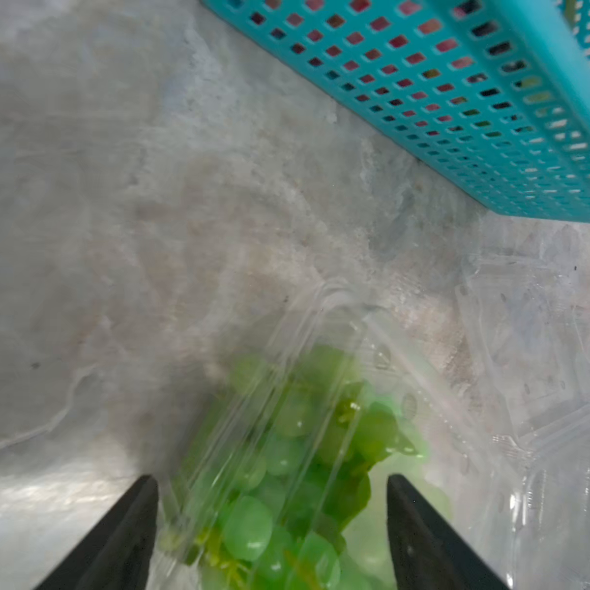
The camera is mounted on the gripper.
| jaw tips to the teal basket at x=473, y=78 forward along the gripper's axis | 9.3 cm. |
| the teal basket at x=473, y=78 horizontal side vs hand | Right. |
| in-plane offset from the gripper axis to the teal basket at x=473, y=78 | 8.0 cm right / 10.3 cm up. |
